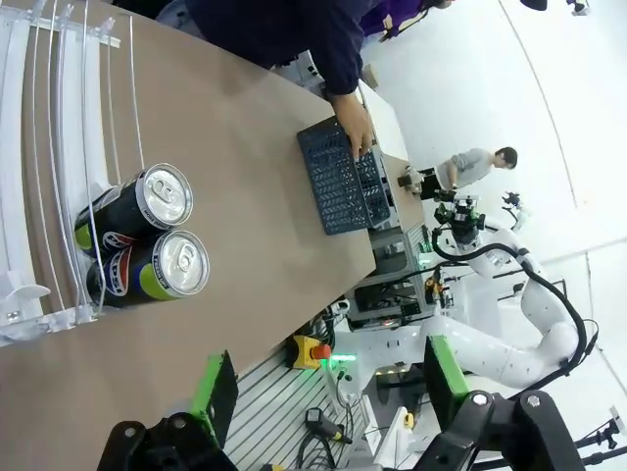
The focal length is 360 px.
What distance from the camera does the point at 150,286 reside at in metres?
0.267

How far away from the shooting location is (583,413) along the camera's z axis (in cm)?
228.0

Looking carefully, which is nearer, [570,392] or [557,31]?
[570,392]

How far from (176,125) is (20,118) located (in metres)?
0.258

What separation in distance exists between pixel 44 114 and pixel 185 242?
0.779 feet

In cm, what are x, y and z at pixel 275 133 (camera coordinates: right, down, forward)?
(-8.6, -24.1, 77.2)

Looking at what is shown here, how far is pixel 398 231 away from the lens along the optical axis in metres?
2.654

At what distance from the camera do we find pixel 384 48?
396.4 cm

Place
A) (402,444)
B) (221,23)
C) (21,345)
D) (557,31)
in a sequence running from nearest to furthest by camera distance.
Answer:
1. (21,345)
2. (221,23)
3. (402,444)
4. (557,31)

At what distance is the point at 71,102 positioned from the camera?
12.91 inches

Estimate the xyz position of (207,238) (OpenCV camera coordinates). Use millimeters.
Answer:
(-161, -4, 519)

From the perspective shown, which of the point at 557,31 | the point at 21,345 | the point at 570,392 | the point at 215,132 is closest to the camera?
the point at 21,345

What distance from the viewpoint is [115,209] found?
27.3 cm

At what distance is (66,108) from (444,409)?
448 millimetres

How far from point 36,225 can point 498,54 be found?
445.7 centimetres

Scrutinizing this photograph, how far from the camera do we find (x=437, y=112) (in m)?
3.783

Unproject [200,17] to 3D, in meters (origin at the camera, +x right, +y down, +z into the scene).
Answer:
(-0.255, -0.501, 0.659)

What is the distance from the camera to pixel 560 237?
3269 mm

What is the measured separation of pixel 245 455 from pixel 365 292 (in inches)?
100.39

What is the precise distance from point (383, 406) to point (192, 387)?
3554 millimetres

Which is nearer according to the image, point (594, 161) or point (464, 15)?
point (594, 161)

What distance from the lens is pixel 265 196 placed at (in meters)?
0.686

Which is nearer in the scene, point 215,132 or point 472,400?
point 472,400
